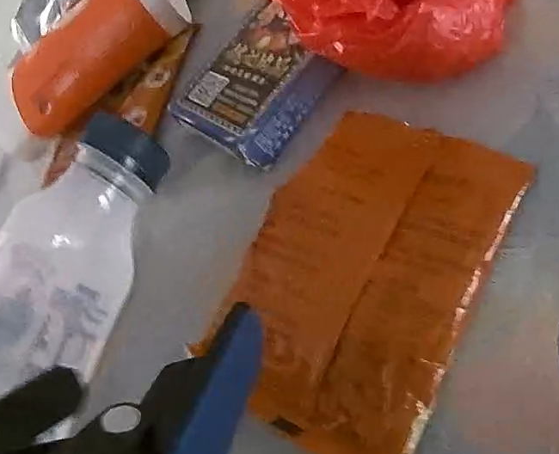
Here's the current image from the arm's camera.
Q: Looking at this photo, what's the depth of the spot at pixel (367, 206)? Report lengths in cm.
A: 16.4 cm
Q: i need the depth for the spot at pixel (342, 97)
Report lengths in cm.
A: 20.4 cm
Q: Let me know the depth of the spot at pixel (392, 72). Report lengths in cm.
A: 17.0 cm
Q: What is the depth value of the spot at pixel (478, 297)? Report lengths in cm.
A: 14.1 cm
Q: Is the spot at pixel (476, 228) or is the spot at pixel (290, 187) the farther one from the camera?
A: the spot at pixel (290, 187)
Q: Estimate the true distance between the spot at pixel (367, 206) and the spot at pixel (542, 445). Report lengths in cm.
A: 8.8 cm
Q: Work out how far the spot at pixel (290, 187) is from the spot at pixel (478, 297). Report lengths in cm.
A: 7.5 cm
